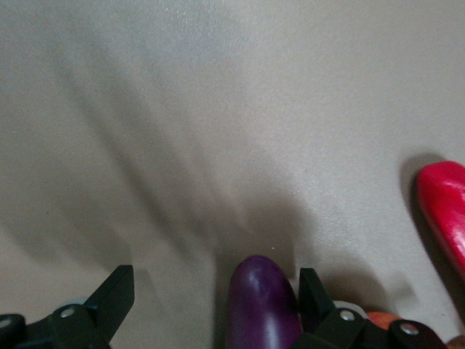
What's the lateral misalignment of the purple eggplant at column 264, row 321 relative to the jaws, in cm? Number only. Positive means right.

2

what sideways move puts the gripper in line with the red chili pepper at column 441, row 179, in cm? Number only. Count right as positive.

11

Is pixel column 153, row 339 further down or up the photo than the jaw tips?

down

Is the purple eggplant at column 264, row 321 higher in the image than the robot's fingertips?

no

